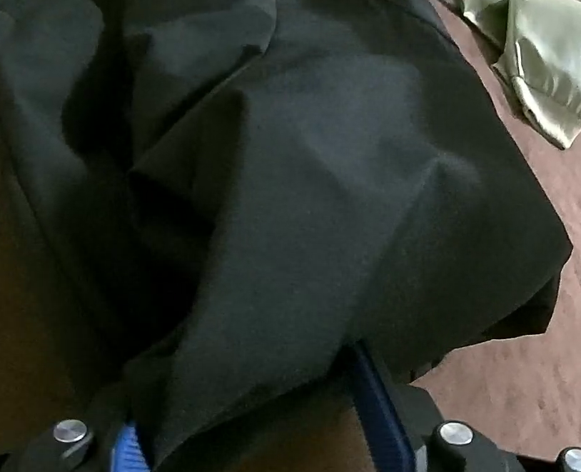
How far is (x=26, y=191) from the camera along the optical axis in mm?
120

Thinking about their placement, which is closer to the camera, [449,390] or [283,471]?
[283,471]

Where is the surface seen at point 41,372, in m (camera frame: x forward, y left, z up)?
(0.151, 0.100, -0.056)

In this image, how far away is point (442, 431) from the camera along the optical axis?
2.98 inches

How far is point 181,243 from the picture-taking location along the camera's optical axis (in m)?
0.119

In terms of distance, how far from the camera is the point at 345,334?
11.1 centimetres

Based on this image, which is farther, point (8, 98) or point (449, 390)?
point (449, 390)

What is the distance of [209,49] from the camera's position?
0.415 feet

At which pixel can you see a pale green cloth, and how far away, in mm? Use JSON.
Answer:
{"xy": [547, 46], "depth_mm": 514}

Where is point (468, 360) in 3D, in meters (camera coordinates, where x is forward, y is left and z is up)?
(0.294, -0.132, -0.090)

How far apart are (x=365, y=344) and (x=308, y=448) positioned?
124mm

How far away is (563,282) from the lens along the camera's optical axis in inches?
16.90

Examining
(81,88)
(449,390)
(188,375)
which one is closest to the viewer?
(188,375)

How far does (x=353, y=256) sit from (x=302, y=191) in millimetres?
20

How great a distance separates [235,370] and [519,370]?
0.326 m

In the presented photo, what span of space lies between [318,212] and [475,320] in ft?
0.212

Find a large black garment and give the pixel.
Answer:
(254, 111)

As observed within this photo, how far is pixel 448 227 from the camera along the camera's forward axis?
114 millimetres

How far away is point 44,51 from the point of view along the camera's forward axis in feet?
0.425
